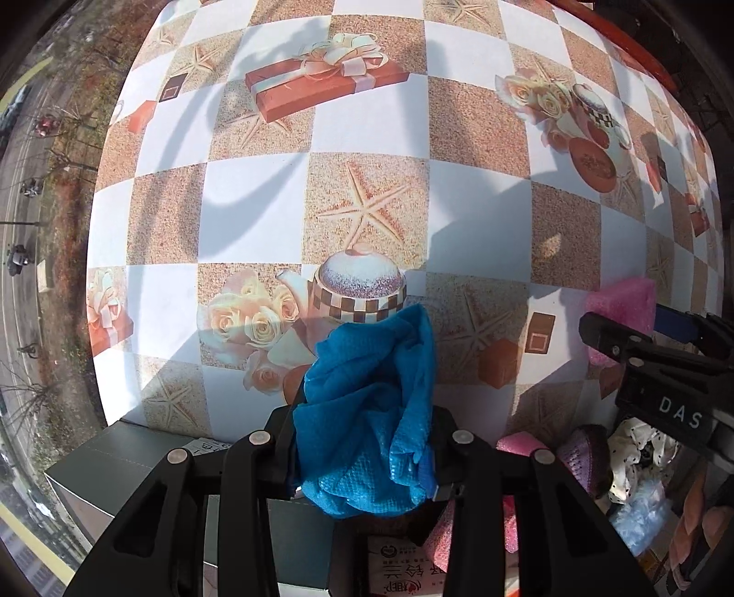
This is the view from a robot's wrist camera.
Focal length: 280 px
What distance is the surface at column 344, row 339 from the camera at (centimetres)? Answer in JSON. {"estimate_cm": 8.5}
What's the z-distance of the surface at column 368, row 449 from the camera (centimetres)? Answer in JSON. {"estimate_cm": 7.7}
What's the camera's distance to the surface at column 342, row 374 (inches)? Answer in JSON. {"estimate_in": 3.2}
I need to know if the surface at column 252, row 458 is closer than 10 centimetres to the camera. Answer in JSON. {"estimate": true}
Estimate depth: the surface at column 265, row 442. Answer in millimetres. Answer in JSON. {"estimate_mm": 71}
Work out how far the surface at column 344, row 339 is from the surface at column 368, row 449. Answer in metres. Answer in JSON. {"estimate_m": 0.034}
